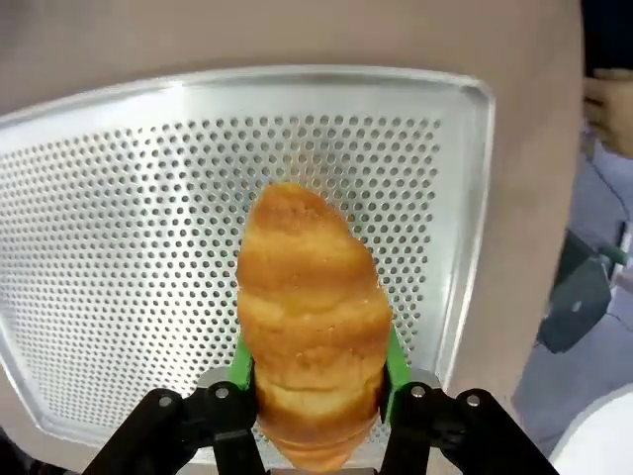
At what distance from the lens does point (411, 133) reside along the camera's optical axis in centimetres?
19.0

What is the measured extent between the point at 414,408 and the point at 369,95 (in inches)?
6.10

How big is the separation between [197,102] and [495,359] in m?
0.284

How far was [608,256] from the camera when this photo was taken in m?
1.186

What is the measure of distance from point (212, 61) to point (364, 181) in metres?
0.109

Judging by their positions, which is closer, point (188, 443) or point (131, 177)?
point (188, 443)

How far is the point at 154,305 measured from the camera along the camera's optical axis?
0.736ft

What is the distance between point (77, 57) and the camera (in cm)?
16.3

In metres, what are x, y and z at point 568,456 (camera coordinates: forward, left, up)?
(0.351, -0.355, -0.301)

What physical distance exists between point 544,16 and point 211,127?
222 millimetres

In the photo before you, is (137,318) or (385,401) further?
(137,318)

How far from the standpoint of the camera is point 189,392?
0.831ft

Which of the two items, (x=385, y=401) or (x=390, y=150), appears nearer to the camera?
(x=385, y=401)

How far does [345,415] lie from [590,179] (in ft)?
4.949

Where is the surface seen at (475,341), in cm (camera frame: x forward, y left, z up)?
(24.9, -12.1, -7.5)

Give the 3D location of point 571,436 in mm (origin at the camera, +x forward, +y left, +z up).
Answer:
(332, -330, -250)

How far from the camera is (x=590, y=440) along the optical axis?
34.4 cm

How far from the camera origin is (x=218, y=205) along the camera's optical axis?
201mm

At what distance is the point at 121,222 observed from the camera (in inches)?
7.95

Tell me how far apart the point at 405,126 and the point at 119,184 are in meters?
0.172

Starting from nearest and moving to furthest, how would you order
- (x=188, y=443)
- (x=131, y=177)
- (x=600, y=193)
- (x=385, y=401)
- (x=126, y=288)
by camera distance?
(x=188, y=443) < (x=385, y=401) < (x=131, y=177) < (x=126, y=288) < (x=600, y=193)

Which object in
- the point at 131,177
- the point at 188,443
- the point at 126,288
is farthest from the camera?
the point at 126,288

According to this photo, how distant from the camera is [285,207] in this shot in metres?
0.109
